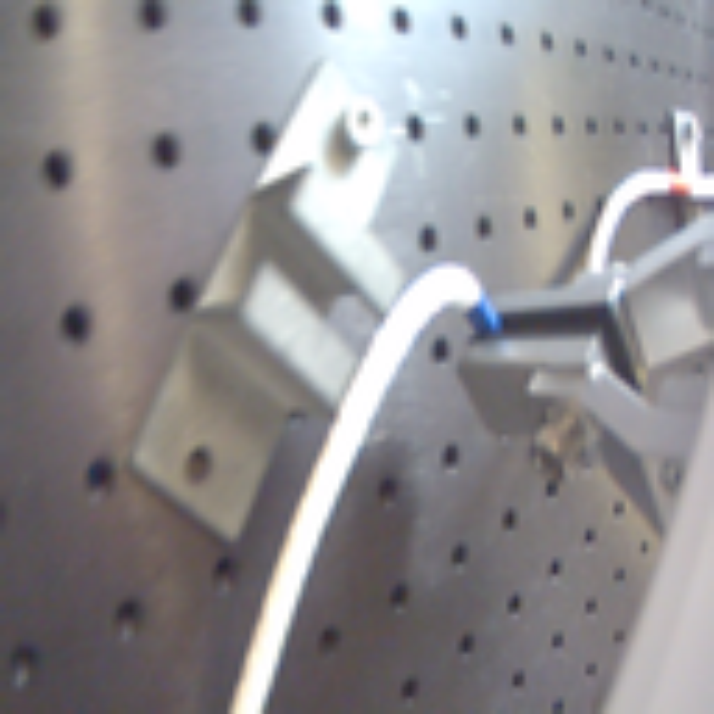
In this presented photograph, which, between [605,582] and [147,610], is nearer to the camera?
[147,610]

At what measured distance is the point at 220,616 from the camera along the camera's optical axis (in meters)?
0.131

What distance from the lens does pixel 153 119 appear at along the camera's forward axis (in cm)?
11.9

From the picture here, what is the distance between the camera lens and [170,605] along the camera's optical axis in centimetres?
12.4

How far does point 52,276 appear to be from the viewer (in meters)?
0.107

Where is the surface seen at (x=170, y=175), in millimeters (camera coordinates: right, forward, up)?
(-42, 122, 31)

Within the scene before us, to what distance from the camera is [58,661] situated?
108mm

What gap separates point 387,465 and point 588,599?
12.3cm

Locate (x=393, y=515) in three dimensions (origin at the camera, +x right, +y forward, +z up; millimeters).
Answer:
(9, 161, -32)

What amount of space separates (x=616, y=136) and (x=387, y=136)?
0.133m

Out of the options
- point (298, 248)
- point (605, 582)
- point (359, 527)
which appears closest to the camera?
point (298, 248)

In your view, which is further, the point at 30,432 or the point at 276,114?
the point at 276,114

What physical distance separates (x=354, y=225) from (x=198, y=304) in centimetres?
3.7

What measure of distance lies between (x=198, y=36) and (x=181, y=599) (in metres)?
0.097

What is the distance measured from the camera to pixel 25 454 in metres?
0.105

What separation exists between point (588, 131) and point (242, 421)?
173mm

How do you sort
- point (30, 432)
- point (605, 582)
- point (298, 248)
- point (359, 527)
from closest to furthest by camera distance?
1. point (30, 432)
2. point (298, 248)
3. point (359, 527)
4. point (605, 582)

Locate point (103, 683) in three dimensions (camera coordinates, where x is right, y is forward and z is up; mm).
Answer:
(-57, 114, -54)

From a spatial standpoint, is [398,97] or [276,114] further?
[398,97]

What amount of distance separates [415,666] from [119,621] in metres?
0.090

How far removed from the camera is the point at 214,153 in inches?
5.03

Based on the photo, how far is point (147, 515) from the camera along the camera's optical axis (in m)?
0.121

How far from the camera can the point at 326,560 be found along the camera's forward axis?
0.148 metres
